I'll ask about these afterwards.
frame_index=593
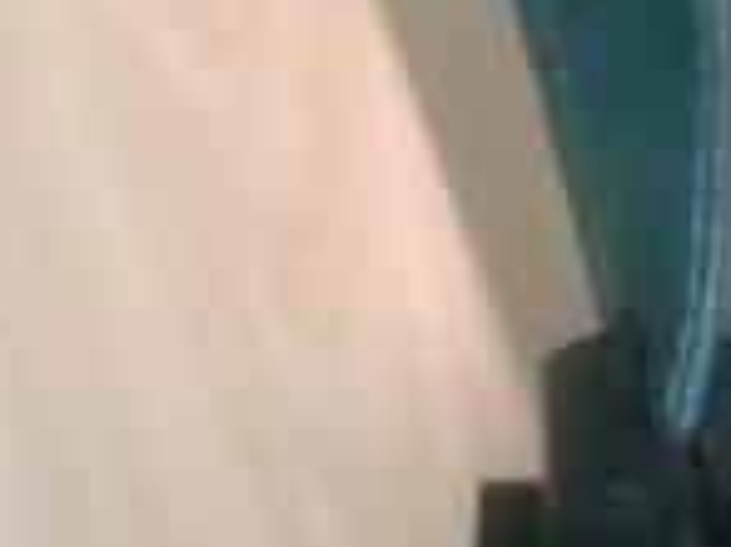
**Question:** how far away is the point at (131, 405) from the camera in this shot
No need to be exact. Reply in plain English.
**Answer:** Seen from the camera, the point at (131, 405) lies at a depth of 14 centimetres.

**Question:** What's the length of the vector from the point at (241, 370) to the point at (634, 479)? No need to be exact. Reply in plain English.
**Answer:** The 3D distance between the point at (241, 370) and the point at (634, 479) comes to 7 centimetres.

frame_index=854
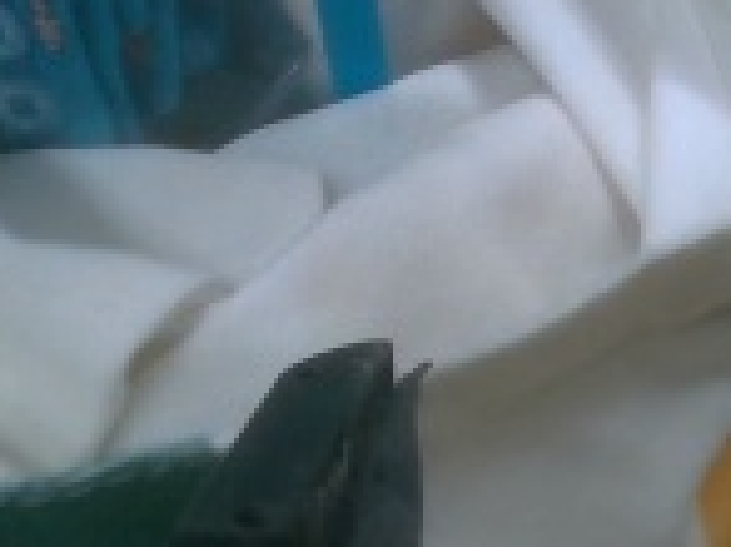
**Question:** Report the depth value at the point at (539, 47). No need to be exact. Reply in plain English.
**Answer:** The distance between the lens and the point at (539, 47) is 20 centimetres.

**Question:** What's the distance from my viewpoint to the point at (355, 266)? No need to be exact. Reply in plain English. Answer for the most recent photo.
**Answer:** Relative to the camera, the point at (355, 266) sits at a depth of 18 centimetres.

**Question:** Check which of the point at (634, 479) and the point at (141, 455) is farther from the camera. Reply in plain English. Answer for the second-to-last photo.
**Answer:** Ranking the point at (634, 479) and the point at (141, 455) by depth, the farther comes out as the point at (141, 455).

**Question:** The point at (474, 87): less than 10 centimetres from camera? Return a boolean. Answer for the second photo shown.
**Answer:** false

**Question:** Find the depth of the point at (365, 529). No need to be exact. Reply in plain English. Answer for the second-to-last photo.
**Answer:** The image puts the point at (365, 529) at a depth of 13 centimetres.

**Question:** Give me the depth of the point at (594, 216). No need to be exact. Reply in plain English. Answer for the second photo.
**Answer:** From where the picture was taken, the point at (594, 216) is about 19 centimetres away.

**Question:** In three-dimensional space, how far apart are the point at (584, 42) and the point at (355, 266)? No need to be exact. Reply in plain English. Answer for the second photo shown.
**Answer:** In the real scene, the point at (584, 42) and the point at (355, 266) are separated by 6 centimetres, point to point.

